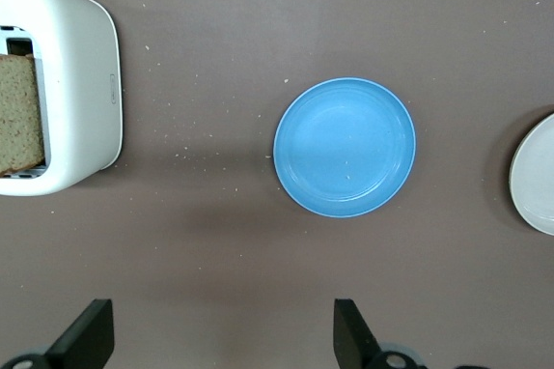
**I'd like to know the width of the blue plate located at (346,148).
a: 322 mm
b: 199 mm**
b

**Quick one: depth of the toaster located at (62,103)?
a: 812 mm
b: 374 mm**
b

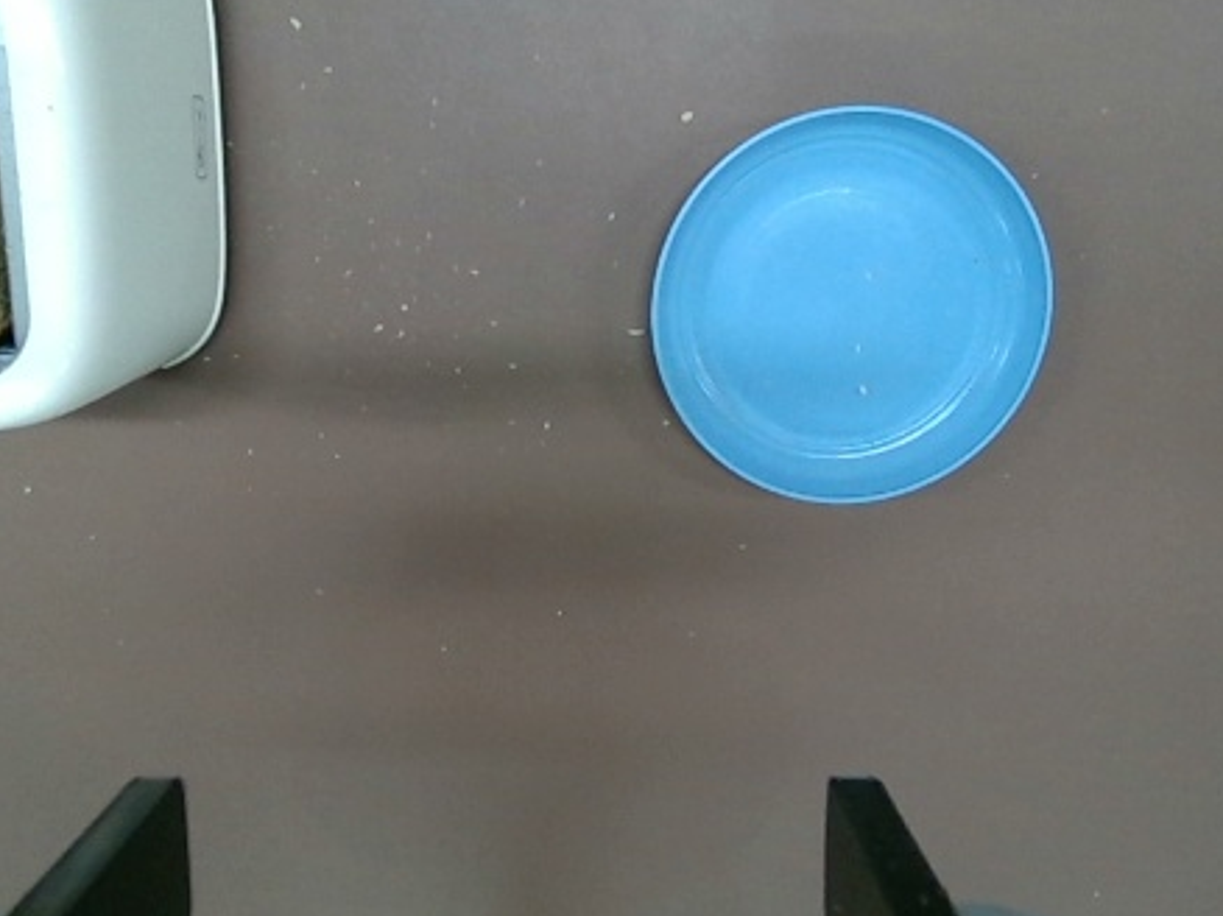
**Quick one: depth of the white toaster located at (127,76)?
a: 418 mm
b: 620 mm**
a

